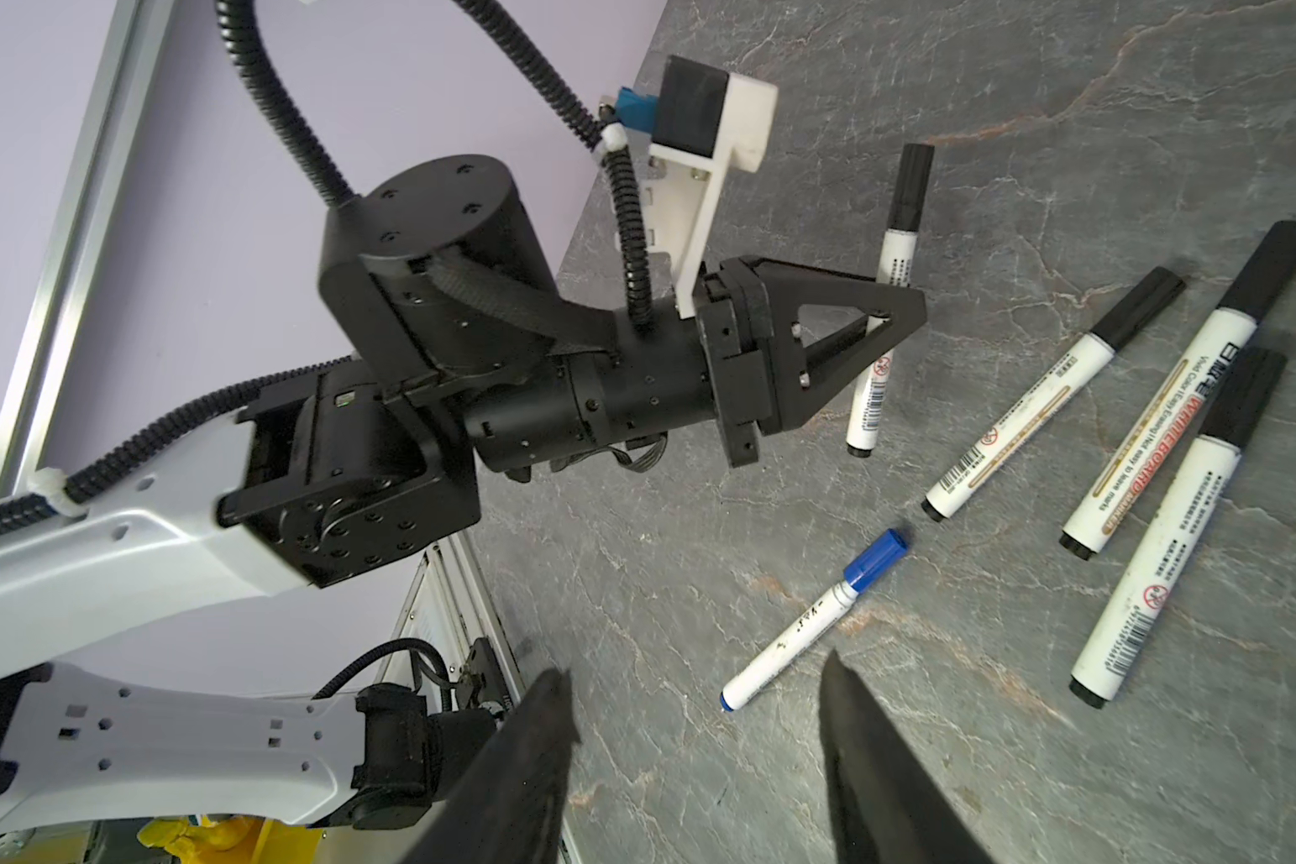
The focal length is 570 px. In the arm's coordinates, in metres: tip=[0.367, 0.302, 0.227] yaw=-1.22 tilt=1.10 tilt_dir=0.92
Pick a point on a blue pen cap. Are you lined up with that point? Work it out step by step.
Blue pen cap: at (884, 551)
Where the gripper would land if lowered straight down: (1066, 648)
Error right in the picture ≈ -0.068 m
Error up in the picture ≈ 0.040 m
Picture right, in the arm's axes = (cos(yaw), sin(yaw)) = (cos(-1.22), sin(-1.22)) = (0.344, -0.939)
Picture up, in the arm's axes = (-sin(yaw), cos(yaw)) = (0.939, 0.344)
Move = error right × picture right + error up × picture up = -0.068 × (0.344, -0.939) + 0.040 × (0.939, 0.344) = (0.014, 0.078) m
New position = tip + move = (0.367, 0.302) + (0.014, 0.078) = (0.381, 0.380) m
Length of the move = √(0.014² + 0.078²) = 0.079 m
Lined up (within 0.02 m)? 0.079 ≥ 0.02, so no
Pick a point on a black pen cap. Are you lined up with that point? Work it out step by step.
Black pen cap: at (1254, 372)
Where the gripper would land if lowered straight down: (1066, 648)
Error right in the picture ≈ 0.082 m
Error up in the picture ≈ 0.087 m
Picture right, in the arm's axes = (cos(yaw), sin(yaw)) = (cos(-1.22), sin(-1.22)) = (0.344, -0.939)
Picture up, in the arm's axes = (-sin(yaw), cos(yaw)) = (0.939, 0.344)
Move = error right × picture right + error up × picture up = 0.082 × (0.344, -0.939) + 0.087 × (0.939, 0.344) = (0.110, -0.047) m
New position = tip + move = (0.367, 0.302) + (0.110, -0.047) = (0.477, 0.255) m
Length of the move = √(0.110² + (-0.047)²) = 0.120 m
Lined up (within 0.02 m)? 0.120 ≥ 0.02, so no
